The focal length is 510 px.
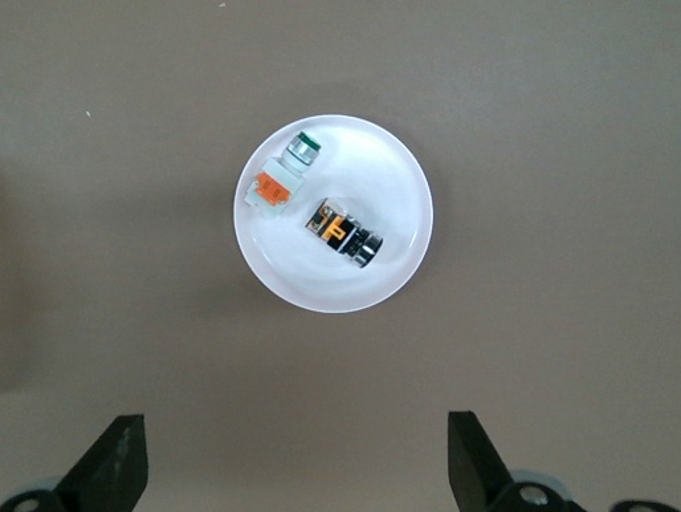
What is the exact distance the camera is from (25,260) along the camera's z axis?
0.52 m

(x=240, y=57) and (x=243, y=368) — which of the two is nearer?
(x=240, y=57)

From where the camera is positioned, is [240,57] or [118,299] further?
[118,299]

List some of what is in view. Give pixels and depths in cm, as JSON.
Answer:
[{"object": "white plate", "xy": [400, 275], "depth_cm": 48.4}]

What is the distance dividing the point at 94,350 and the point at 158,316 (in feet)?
0.28

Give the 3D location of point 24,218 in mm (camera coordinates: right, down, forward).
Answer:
(-323, -39, 513)

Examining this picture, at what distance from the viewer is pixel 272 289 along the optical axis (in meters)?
0.49

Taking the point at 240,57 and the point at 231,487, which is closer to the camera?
the point at 240,57

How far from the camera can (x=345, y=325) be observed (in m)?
0.51

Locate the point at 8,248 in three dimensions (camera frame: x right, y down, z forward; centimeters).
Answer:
(-34.5, -0.8, 52.2)

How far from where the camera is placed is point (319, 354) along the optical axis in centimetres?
52.1

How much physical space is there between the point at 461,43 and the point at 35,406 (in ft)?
1.90

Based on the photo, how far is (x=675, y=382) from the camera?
49.9cm

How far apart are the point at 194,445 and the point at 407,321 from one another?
0.878 feet

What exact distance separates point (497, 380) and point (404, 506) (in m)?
0.17

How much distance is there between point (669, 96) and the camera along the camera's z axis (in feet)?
1.45

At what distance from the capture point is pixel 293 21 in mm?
452

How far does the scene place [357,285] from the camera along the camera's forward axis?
1.636ft
